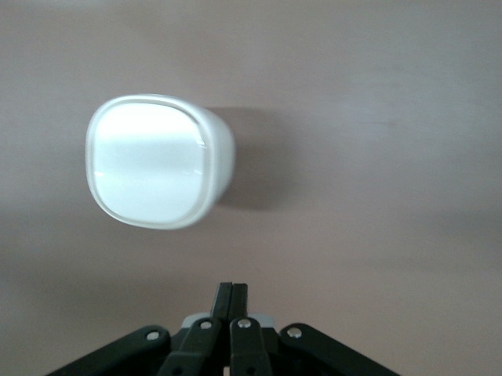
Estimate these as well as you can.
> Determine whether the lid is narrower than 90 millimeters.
no
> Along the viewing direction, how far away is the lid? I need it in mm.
approx. 278 millimeters
